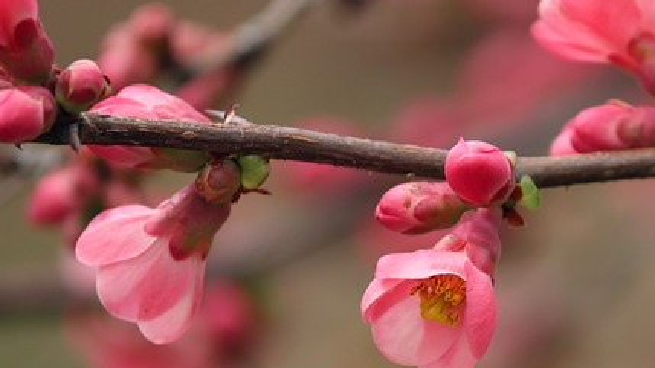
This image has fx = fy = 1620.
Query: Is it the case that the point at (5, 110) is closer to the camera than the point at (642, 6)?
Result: Yes.
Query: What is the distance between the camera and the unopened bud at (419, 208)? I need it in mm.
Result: 291 millimeters.
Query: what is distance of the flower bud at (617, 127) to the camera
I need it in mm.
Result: 306 millimeters.
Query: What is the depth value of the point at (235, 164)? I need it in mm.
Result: 287 millimeters.
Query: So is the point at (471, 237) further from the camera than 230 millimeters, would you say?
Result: Yes.
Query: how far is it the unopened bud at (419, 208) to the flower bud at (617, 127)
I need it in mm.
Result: 43 millimeters.
